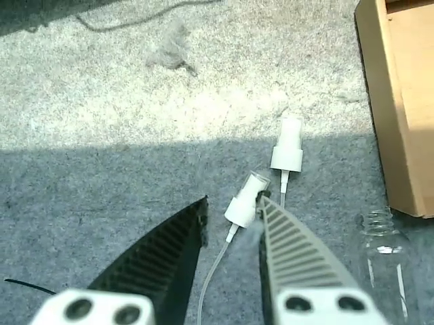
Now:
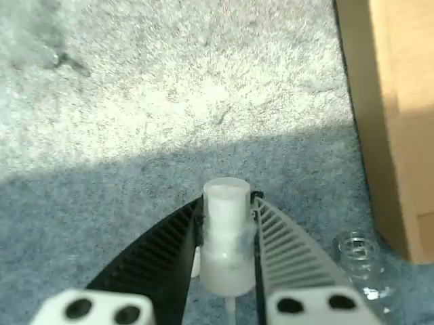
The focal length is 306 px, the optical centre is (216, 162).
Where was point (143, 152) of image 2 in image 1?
[221, 131]
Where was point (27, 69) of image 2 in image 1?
[156, 67]
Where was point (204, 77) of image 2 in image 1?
[273, 85]
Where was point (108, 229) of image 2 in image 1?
[181, 189]
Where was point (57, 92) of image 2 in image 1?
[171, 84]
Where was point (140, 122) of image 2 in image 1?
[223, 110]
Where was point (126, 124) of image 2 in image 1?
[213, 110]
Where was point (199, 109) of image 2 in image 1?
[266, 105]
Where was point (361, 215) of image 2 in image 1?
[377, 196]
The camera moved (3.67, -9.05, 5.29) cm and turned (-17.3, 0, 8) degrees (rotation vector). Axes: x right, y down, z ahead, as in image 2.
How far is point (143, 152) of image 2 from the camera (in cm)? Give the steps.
Match in image 1: (221, 131)
Lens distortion: small
Corrected for the turn = (221, 131) rotated by (17.3, 0, -8) degrees = (210, 31)
Parallax in y = 31 − 152 = -121 px
Pixels from centre = 31 − 162 = -131 px
Depth = (focal length × move down − pixels from centre × move ahead) / parallax = (306 × (-9.05) − (-131) × 5.29) / (-121) = (-2769.3 − (-692.99)) / (-121) = -2076.31 / (-121) = 17.2 cm
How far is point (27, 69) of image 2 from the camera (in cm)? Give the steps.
Match in image 1: (156, 67)
Lens distortion: small
Corrected for the turn = (156, 67) rotated by (17.3, 0, -8) degrees = (125, -37)
Parallax in y = -37 − 69 = -106 px
Pixels from centre = -37 − 162 = -199 px
Depth = (focal length × move down − pixels from centre × move ahead) / parallax = (306 × (-9.05) − (-199) × 5.29) / (-106) = (-2769.3 − (-1052.71)) / (-106) = -1716.59 / (-106) = 16.2 cm
